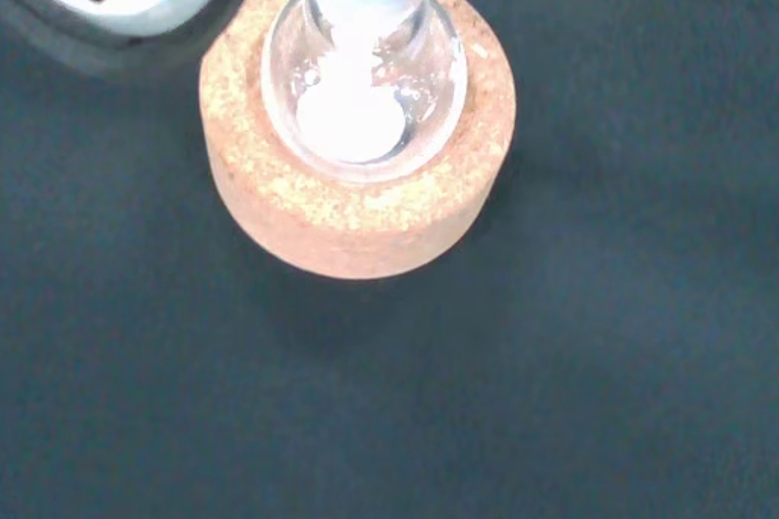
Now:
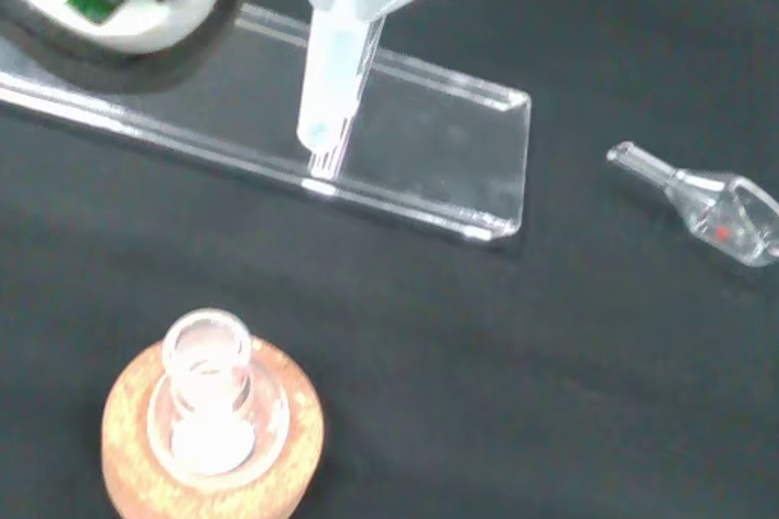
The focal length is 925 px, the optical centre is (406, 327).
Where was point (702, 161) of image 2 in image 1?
out of view
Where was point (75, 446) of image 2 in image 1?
[171, 135]
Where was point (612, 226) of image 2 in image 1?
out of view
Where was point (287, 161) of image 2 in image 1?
out of view
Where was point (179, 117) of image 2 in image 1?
out of view
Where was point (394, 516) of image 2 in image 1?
[614, 226]
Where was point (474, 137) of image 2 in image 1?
out of view
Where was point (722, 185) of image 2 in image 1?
out of view
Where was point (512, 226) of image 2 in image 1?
out of view
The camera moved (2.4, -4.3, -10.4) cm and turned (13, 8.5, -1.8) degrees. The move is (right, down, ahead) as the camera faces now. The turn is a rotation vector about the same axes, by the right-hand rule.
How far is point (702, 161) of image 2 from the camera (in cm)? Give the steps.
Same point in image 1: out of view, so can't triangulate
Estimated depth ≈ 53.1 cm
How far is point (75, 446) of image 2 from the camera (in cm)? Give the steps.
Same point in image 1: (171, 135)
Lens distortion: small
Corrected for the turn = (171, 135) rotated by (-13, -8.5, 1.8) degrees = (28, 334)
Parallax in y = 334 - 446 = -112 px
Pixels from centre = 334 - 327 = 7 px
Depth = (focal length × move down - pixels from centre × move ahead) / parallax = (925 × (-4.3) - 7 × (-10.4)) / (-112) = (-3977.5 - (-72.8)) / (-112) = -3904.7 / (-112) = 34.9 cm
